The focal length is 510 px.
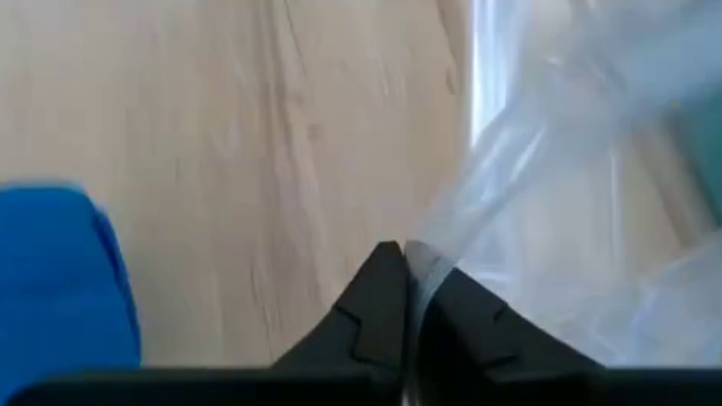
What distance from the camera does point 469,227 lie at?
229 mm

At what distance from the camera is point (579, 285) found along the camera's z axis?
24.2 cm

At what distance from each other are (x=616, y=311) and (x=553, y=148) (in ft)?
0.287

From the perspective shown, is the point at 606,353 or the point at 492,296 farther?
the point at 606,353

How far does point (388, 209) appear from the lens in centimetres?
21.4

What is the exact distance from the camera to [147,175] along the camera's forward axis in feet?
0.589

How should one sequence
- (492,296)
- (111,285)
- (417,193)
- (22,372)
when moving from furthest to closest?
(417,193)
(111,285)
(22,372)
(492,296)

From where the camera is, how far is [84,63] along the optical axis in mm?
185

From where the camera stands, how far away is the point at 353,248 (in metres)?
0.201

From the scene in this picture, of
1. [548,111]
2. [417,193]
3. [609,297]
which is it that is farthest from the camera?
[548,111]

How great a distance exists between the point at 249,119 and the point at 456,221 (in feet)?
0.330

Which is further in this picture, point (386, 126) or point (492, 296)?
point (386, 126)

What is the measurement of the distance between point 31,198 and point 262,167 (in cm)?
8.8

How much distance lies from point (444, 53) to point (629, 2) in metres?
0.148

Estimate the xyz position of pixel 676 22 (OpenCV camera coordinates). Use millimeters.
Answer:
(194, -111, 306)

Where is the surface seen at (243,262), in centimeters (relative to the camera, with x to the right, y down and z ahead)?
(-4.2, 2.1, 18.2)

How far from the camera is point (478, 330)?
0.068 m

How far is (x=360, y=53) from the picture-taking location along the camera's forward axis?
240 millimetres

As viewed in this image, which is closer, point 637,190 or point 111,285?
point 111,285

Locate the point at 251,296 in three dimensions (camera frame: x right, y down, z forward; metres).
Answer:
(-0.039, 0.033, 0.179)

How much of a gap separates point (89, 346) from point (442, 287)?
0.085 metres

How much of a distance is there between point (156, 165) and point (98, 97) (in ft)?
0.110

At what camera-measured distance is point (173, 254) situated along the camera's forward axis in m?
0.173
